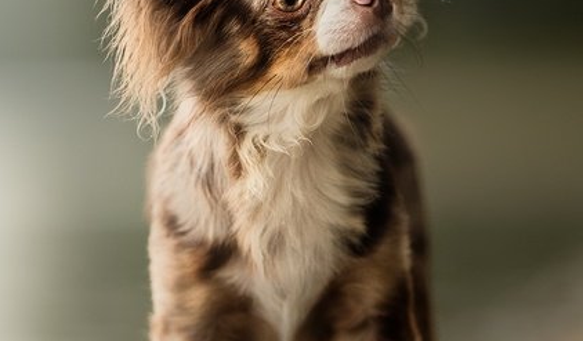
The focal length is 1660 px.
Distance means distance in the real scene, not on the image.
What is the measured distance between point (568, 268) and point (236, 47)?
6.64m

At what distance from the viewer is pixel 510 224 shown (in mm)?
11576

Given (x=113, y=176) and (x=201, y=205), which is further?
(x=113, y=176)

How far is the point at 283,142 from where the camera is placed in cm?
376

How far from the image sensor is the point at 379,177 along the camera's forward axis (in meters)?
3.87

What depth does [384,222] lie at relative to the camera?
12.7 feet

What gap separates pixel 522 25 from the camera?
64.3 feet

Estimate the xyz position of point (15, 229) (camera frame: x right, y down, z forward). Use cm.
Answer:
(-200, 43, 1227)

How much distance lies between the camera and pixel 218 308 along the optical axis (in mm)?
3843

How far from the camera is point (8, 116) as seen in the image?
22505mm

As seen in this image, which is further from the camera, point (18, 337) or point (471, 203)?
point (471, 203)

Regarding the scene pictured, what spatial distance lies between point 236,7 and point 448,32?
54.0 ft

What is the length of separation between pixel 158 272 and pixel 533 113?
14817 millimetres

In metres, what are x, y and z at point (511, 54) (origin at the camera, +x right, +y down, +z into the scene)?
(2.63, -1.39, 19.72)

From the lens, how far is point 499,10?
1888 centimetres

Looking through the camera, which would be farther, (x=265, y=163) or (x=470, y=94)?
(x=470, y=94)

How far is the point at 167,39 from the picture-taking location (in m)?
3.79

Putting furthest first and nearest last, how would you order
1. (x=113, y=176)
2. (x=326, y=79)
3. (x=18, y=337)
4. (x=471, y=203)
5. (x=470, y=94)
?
(x=470, y=94), (x=113, y=176), (x=471, y=203), (x=18, y=337), (x=326, y=79)

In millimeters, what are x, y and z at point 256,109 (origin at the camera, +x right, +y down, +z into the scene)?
(-78, -136, 3748)

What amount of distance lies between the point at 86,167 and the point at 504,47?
19.1ft

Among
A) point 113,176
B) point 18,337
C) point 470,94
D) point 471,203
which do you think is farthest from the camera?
point 470,94

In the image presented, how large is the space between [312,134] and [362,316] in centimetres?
46

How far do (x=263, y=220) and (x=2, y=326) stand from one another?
495 cm
